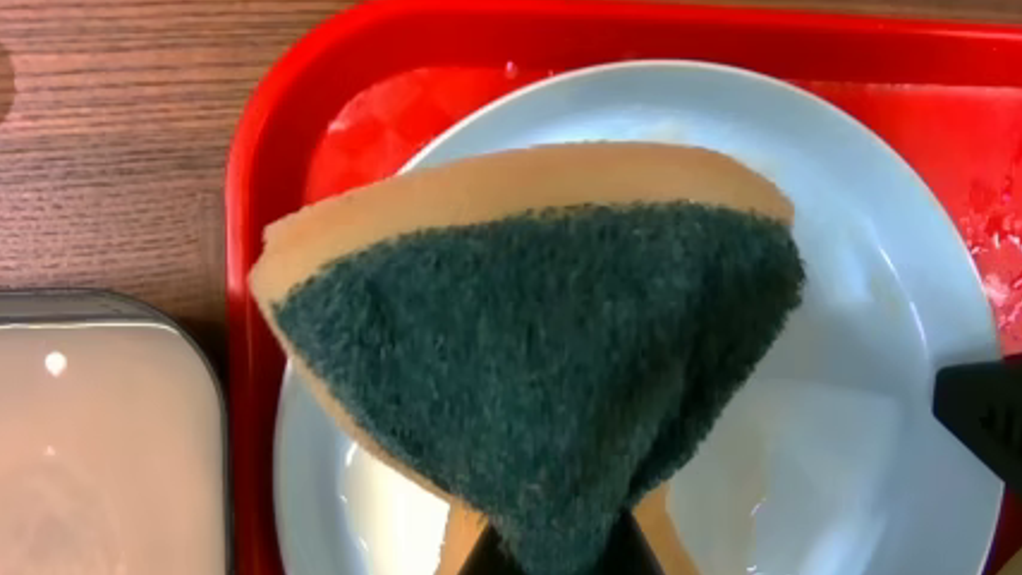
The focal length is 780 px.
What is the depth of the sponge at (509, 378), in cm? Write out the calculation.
Physical size: about 4.5 cm
Edges: (282, 341), (719, 413)
Size in the image = sqrt((719 - 282)^2 + (413 - 341)^2) = 443 px
Distance from the camera = focal length * physical size / size in the image = 780 * 4.5 / 443 = 7.9 cm
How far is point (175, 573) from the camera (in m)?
0.176
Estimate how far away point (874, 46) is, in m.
0.206
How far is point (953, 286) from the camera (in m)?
0.204
